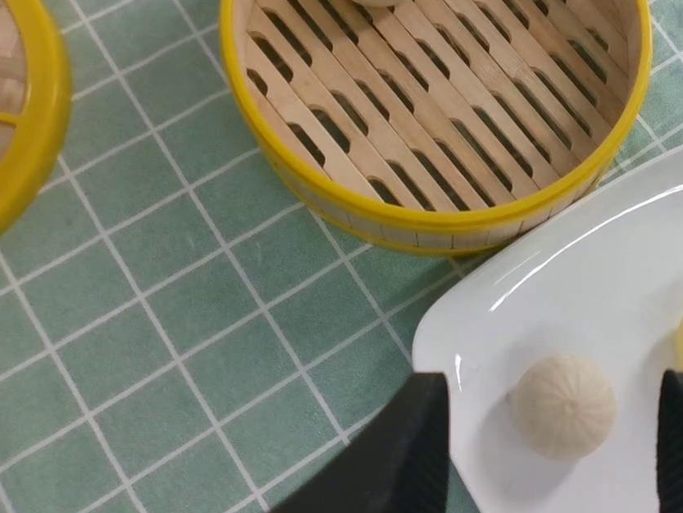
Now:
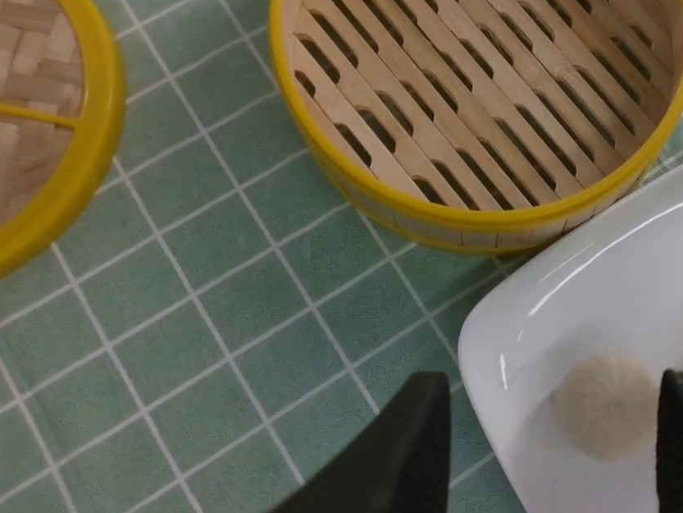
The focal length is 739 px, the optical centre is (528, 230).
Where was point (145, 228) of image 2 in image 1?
[91, 228]
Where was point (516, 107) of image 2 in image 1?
[473, 107]
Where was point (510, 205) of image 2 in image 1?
[466, 206]
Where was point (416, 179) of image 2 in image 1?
[371, 179]
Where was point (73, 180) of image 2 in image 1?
[15, 178]
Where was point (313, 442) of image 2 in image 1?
[264, 446]
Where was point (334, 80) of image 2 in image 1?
[287, 79]
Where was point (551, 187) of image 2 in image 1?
[507, 188]
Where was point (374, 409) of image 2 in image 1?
[326, 412]
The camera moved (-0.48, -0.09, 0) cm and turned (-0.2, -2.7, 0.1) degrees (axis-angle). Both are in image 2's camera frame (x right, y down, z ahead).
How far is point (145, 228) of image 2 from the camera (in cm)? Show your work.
In image 1: (91, 228)
Lens distortion: small
Corrected for the turn = (91, 228) rotated by (0.2, 2.7, -0.1) degrees = (137, 226)
Disparity in x = 137 − 145 = -8 px, too small to triangulate
Depth by eye ≈ 41.0 cm
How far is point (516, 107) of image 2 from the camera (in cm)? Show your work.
In image 1: (473, 107)
Lens distortion: small
Corrected for the turn = (473, 107) rotated by (0.2, 2.7, -0.1) degrees = (508, 105)
Disparity in x = 508 − 516 = -8 px, too small to triangulate
Depth by eye ≈ 42.0 cm
